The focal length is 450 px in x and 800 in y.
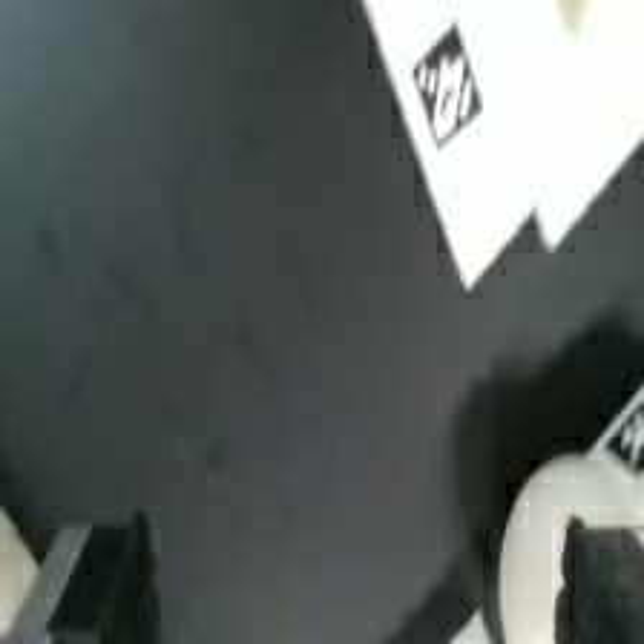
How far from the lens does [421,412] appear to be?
200mm

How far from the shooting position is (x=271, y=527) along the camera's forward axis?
0.682 ft

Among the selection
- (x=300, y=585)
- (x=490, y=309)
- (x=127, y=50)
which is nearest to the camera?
(x=127, y=50)

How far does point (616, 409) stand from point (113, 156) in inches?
8.70

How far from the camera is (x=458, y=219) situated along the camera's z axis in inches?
7.20

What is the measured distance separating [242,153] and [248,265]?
1.01 inches

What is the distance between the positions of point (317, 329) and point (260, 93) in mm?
59

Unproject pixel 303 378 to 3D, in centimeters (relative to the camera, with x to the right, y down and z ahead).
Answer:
(-1.0, 1.5, 19.6)

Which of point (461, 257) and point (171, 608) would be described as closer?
point (461, 257)

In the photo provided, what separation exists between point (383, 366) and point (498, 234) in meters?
0.056

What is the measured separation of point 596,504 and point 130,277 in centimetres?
18.7

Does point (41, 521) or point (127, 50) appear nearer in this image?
point (127, 50)

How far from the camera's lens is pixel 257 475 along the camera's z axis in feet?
0.668

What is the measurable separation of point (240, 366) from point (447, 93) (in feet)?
0.343

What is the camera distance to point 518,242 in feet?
0.618

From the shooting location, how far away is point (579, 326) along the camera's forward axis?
195mm

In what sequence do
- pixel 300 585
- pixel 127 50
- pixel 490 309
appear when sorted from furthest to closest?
pixel 300 585 > pixel 490 309 > pixel 127 50

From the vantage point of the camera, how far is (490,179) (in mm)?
180

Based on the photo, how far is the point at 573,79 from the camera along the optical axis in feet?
0.373

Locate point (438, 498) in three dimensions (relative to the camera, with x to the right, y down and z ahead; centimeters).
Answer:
(5.1, 4.7, 20.7)

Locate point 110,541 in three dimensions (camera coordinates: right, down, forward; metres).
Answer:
(-0.036, 0.021, 0.076)

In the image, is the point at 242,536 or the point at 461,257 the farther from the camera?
the point at 242,536

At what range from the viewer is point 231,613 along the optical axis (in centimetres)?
21.5
